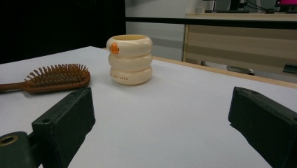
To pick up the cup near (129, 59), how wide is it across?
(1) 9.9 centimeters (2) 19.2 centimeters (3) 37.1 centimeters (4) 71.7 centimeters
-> 1
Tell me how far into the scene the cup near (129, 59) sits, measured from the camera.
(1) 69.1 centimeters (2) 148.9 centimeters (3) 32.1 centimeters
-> 3
